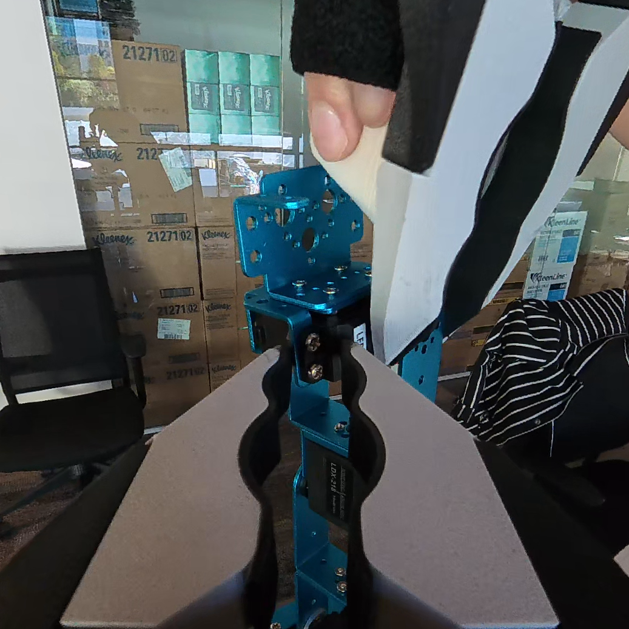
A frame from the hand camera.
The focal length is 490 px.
(1) Based on this photo, what's the distance between the striped garment @ [551, 365] and the surface at [569, 230]? Use a full sentence.
Solution: The distance separating the striped garment @ [551, 365] and the surface at [569, 230] is roughly 221cm.
(2) Find the distance between the striped garment @ [551, 365] and the camera. Use a full sentence.
Solution: The z-distance from the camera to the striped garment @ [551, 365] is 137cm.
(3) Could you figure out which of the surface at [93, 79] and the surface at [460, 375] is farther away? Use a full sentence.
Solution: Ranking the surface at [93, 79] and the surface at [460, 375] by depth, the farther comes out as the surface at [460, 375].
(4) Depth order question: does the surface at [569, 230] come after the surface at [32, 618] going away from the camera?
Solution: yes
(5) How far from the camera would you say the surface at [162, 193] is? Use a full sentence.
Solution: Measured from the camera, the surface at [162, 193] is 226cm away.
(6) How far from the camera would you say the surface at [420, 601] is? Use a full sentence.
Solution: The surface at [420, 601] is at a depth of 6cm.
(7) Find the real distance, not the image one, between the surface at [420, 601] and the surface at [32, 618]. Use a full sentence.
Solution: The direct distance between the surface at [420, 601] and the surface at [32, 618] works out to 5cm.
